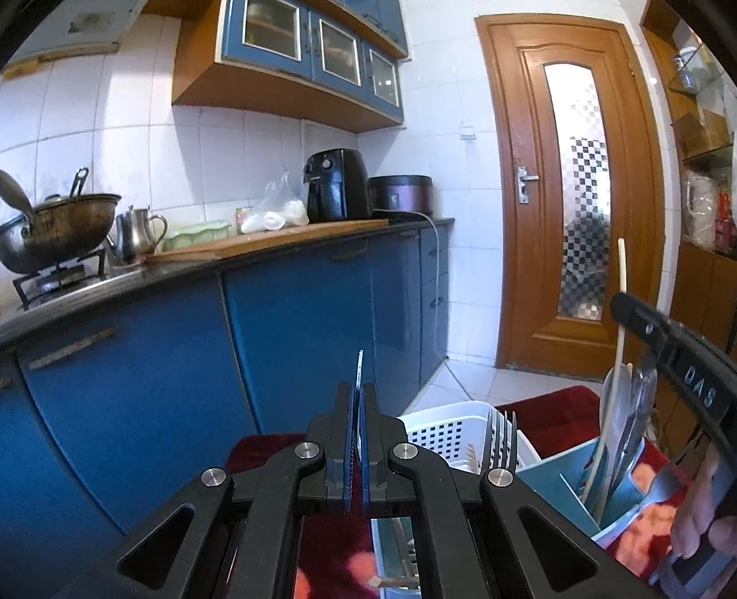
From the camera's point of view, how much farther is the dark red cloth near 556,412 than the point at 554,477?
21.6 cm
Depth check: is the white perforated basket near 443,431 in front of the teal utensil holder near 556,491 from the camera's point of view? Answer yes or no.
no
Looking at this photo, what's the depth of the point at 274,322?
59.1 cm
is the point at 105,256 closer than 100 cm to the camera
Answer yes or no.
yes
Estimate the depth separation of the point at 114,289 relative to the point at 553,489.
16.1 cm
